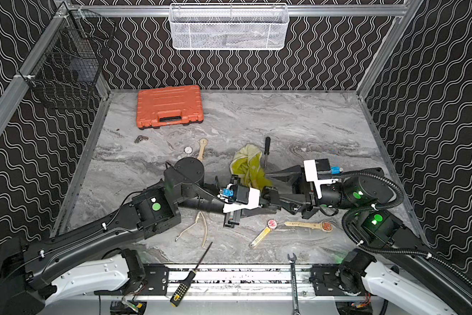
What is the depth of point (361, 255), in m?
0.68
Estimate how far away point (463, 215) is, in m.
0.72
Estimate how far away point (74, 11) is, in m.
0.93
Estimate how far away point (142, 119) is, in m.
1.07
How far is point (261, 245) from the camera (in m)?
0.82
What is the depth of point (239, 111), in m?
1.16
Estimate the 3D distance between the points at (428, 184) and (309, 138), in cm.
40.2
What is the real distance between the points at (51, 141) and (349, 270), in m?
0.94
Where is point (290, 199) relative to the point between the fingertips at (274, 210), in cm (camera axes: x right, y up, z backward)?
2.8, 2.5, 1.4
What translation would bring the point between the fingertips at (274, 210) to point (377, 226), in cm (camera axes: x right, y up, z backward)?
20.0, -2.6, 1.9
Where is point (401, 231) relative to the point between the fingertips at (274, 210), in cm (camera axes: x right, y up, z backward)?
24.0, -3.2, 2.9
